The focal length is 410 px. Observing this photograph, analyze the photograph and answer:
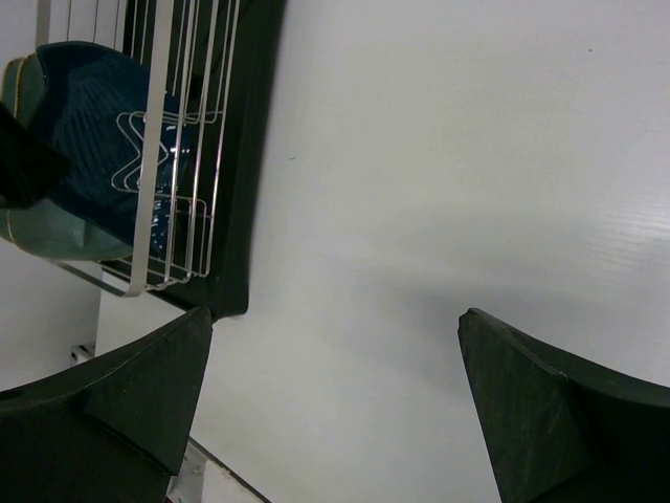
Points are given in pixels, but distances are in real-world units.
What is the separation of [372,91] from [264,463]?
403 millimetres

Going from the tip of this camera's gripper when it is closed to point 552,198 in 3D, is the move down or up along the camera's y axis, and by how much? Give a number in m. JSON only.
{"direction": "up", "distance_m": 0.062}

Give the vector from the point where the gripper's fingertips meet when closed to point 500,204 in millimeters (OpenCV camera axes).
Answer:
(120, -60, 155)

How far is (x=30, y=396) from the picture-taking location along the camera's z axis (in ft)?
0.240

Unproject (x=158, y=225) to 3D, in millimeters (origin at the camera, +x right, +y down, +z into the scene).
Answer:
(-202, -34, 451)

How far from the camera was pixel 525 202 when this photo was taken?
29.4 cm

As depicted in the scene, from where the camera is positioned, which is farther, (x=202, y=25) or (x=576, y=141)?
(x=202, y=25)

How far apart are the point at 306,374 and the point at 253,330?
8.8 cm

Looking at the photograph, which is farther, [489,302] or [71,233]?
[71,233]

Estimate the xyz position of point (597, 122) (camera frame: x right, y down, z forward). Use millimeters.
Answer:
(167, -88, 267)

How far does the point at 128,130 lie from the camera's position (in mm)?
425

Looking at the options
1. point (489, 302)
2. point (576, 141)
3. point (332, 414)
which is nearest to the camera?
point (576, 141)

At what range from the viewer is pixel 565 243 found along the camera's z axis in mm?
277

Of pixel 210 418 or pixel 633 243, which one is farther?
pixel 210 418

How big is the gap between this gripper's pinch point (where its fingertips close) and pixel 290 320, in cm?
29.2

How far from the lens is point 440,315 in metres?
0.331

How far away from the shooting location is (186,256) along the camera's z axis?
43.9 centimetres

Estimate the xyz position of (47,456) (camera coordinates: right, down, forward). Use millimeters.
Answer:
(-47, 32, 65)

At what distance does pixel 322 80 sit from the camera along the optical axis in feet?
1.349

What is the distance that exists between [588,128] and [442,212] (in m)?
0.114

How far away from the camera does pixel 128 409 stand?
0.294 ft

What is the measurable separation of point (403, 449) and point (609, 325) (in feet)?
0.624

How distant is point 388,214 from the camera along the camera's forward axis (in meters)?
0.362

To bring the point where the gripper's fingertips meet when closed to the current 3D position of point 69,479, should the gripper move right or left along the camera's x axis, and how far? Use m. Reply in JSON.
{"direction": "left", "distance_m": 0.045}

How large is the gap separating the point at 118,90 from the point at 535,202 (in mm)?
402

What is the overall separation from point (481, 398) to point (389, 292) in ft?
0.761

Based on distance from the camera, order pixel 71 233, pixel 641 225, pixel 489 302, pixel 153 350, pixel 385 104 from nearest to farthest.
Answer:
pixel 153 350
pixel 641 225
pixel 489 302
pixel 385 104
pixel 71 233
